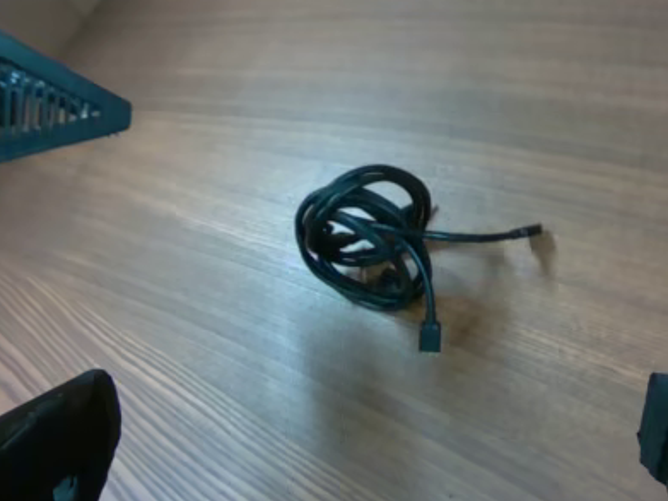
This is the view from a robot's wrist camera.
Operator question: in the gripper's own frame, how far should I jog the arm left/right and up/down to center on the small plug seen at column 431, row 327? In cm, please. 2.7 cm to the right, 16.6 cm down
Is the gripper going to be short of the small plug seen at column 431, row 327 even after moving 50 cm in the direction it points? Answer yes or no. No
